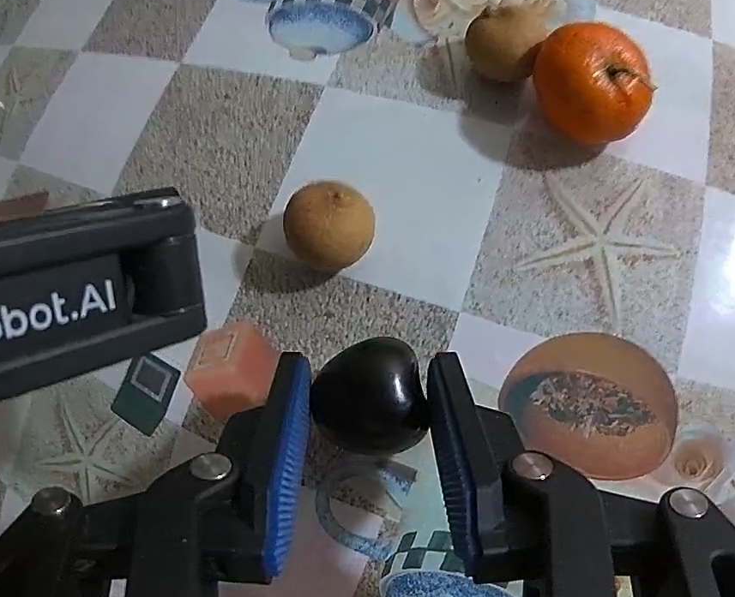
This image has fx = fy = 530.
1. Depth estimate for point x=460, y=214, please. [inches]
6.1
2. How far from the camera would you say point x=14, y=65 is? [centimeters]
21.5
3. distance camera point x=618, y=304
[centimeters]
14.0
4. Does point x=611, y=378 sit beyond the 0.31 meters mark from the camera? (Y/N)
N
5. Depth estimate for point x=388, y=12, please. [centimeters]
17.5
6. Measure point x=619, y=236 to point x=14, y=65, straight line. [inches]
11.6
